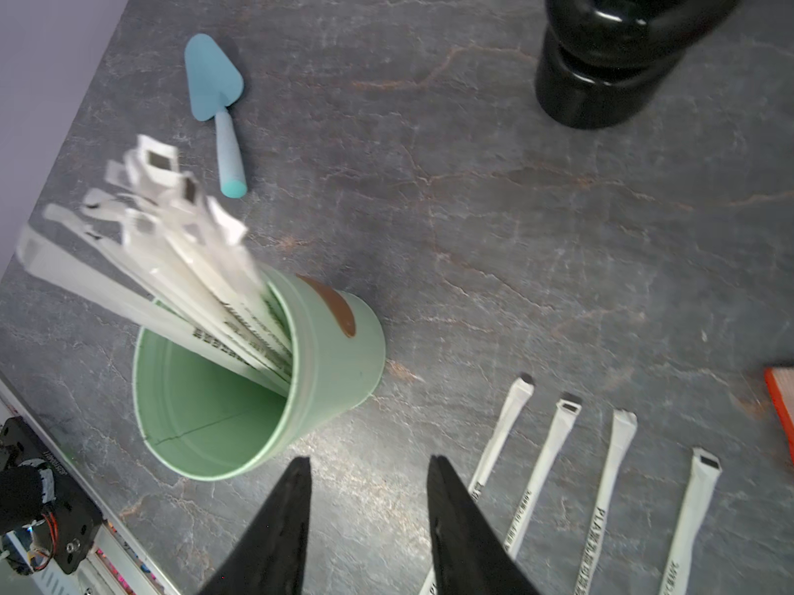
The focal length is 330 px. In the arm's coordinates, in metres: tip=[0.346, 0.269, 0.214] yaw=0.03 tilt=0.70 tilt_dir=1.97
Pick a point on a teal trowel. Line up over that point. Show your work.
Teal trowel: at (220, 112)
Going straight down, the gripper lands at: (435, 396)
Error right in the picture ~ -0.232 m
Error up in the picture ~ 0.284 m
Picture right, in the arm's axes = (cos(yaw), sin(yaw)) = (cos(0.03), sin(0.03)) = (1.000, 0.030)
Picture up, in the arm's axes = (-sin(yaw), cos(yaw)) = (-0.030, 1.000)
Move = error right * picture right + error up * picture up = -0.232 * (1.000, 0.030) + 0.284 * (-0.030, 1.000) = (-0.241, 0.277) m
Target = tip + move = (0.346, 0.269) + (-0.241, 0.277) = (0.105, 0.546) m
Length of the move = sqrt((-0.241)**2 + 0.277**2) = 0.367 m
Lined up to begin with (within 0.02 m)? 0.367 >= 0.02, so no
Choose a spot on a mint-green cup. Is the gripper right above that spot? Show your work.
Mint-green cup: at (329, 355)
Going straight down, the gripper lands at: (435, 396)
Error right in the picture ~ -0.046 m
Error up in the picture ~ 0.031 m
Picture right, in the arm's axes = (cos(yaw), sin(yaw)) = (cos(0.03), sin(0.03)) = (1.000, 0.030)
Picture up, in the arm's axes = (-sin(yaw), cos(yaw)) = (-0.030, 1.000)
Move = error right * picture right + error up * picture up = -0.046 * (1.000, 0.030) + 0.031 * (-0.030, 1.000) = (-0.047, 0.030) m
Target = tip + move = (0.346, 0.269) + (-0.047, 0.030) = (0.299, 0.299) m
Length of the move = sqrt((-0.047)**2 + 0.030**2) = 0.056 m
Lined up (within 0.02 m)? 0.056 >= 0.02, so no
